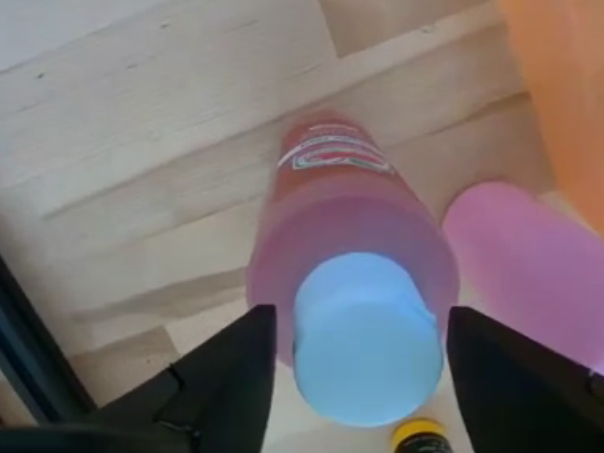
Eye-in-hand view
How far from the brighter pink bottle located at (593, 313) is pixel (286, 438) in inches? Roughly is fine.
About 8 inches

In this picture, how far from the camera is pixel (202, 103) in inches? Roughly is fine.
About 9 inches

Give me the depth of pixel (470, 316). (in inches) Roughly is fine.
About 4 inches

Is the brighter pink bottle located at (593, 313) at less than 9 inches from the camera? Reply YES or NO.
YES

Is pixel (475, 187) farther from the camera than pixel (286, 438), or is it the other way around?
Pixel (286, 438)

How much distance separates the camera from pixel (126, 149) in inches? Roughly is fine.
About 9 inches

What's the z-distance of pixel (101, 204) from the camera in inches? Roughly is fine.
About 10 inches

